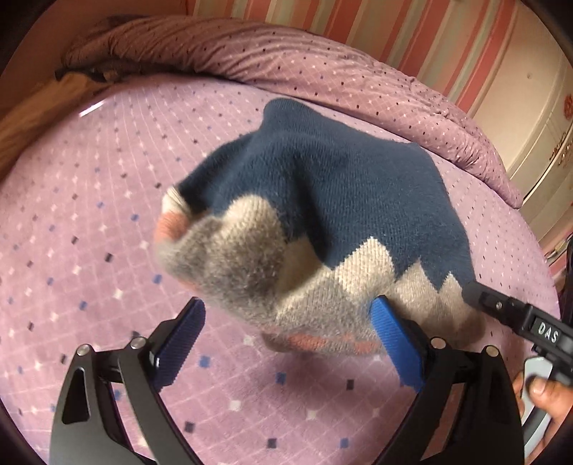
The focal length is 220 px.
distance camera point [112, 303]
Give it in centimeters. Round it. Approximately 12 cm.
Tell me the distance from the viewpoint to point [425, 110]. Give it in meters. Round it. Approximately 0.49 m.
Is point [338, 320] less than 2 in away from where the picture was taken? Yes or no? No.
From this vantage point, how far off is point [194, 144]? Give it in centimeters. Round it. Approximately 27 cm.
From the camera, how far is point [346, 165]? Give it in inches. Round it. Approximately 7 in.
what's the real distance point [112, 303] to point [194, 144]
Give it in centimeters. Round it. Approximately 23 cm.
